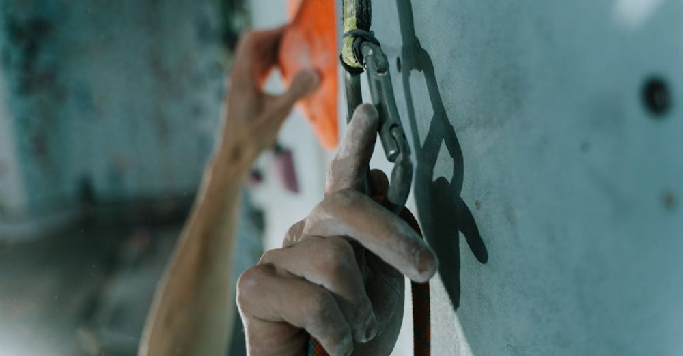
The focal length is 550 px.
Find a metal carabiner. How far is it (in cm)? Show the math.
Pixel: (385, 119)
Edges: (363, 41), (404, 204)
Size in pixels = √((404 − 363)² + (204 − 41)²) = 168 px
Physical size ≈ 9.5 cm
Depth = focal length × physical size / size in pixels = 550 × 9.5 / 168 = 31.1 cm
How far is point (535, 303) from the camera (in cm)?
27.7
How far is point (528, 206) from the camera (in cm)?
27.5
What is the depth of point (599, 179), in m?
0.24
